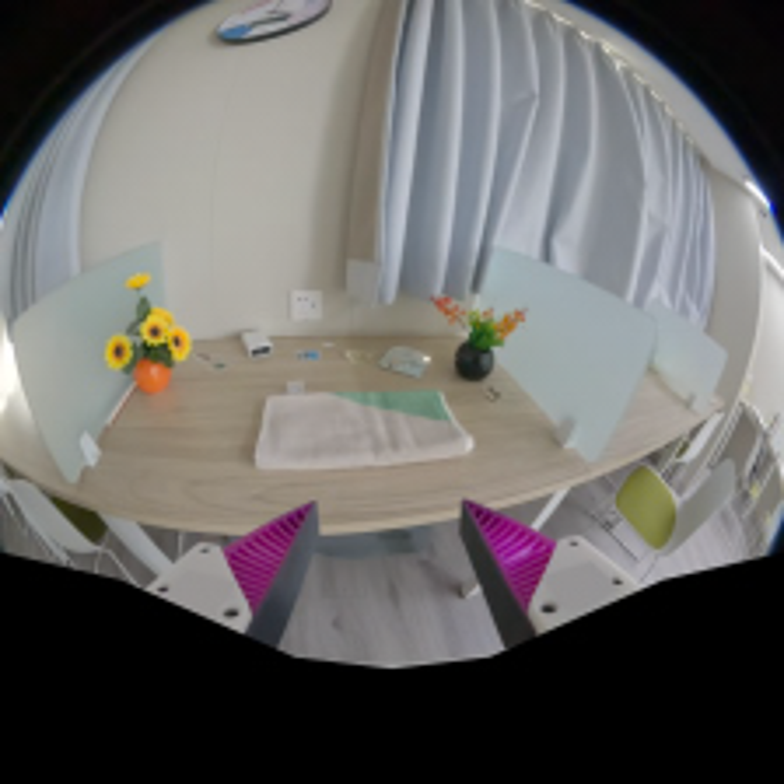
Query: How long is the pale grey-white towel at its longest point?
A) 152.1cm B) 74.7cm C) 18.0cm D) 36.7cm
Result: D)
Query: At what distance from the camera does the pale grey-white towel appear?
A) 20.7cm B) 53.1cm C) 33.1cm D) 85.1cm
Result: B)
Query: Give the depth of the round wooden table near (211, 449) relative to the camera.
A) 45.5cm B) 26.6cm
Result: A)
